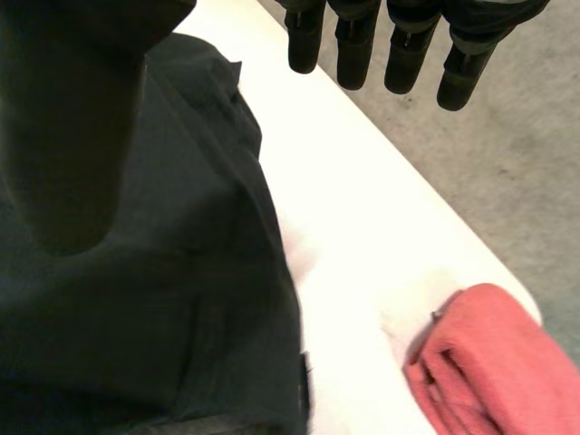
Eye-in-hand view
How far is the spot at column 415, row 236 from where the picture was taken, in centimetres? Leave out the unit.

54.4

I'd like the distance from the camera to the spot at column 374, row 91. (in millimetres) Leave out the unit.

677

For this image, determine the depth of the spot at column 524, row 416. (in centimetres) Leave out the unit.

30.0

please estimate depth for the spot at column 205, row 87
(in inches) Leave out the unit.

15.4

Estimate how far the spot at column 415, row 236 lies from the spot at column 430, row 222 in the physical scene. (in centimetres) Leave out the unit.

7.3

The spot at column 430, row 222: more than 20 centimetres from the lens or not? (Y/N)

Y

